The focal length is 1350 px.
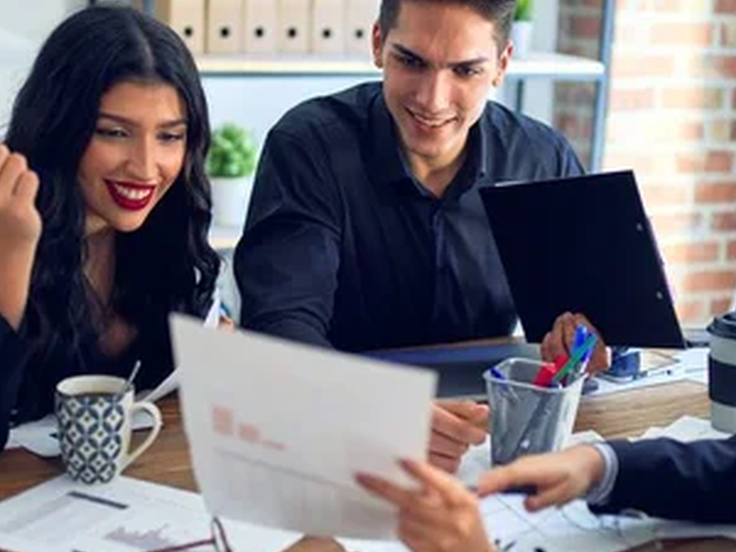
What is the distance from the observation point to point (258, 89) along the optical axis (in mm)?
3529

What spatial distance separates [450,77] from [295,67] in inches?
45.8

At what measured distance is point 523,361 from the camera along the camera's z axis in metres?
1.49

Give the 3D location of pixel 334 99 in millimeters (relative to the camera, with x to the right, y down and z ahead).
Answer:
(-54, -289, 2221)

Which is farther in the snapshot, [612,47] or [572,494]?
[612,47]

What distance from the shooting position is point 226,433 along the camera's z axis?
1033 millimetres

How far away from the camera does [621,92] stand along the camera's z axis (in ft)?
12.0

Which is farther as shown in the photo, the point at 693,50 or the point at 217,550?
the point at 693,50

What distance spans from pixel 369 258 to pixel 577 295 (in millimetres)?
478

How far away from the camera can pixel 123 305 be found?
1778 millimetres

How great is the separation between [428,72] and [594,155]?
5.36 feet

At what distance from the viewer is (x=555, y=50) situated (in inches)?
150

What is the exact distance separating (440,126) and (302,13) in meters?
1.32

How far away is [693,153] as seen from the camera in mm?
3791

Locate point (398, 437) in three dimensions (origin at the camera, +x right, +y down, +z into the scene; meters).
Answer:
(0.02, 0.12, 0.97)

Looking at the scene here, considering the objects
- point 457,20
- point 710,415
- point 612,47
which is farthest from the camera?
point 612,47

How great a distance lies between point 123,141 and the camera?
5.51ft

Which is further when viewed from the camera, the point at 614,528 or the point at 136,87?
the point at 136,87

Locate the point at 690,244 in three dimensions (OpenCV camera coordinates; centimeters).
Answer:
(93, -9, 384)

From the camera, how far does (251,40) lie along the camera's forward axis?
10.6ft

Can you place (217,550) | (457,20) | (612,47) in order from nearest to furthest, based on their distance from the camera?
(217,550), (457,20), (612,47)

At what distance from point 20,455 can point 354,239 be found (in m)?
0.83

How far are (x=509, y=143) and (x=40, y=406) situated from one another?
98 cm
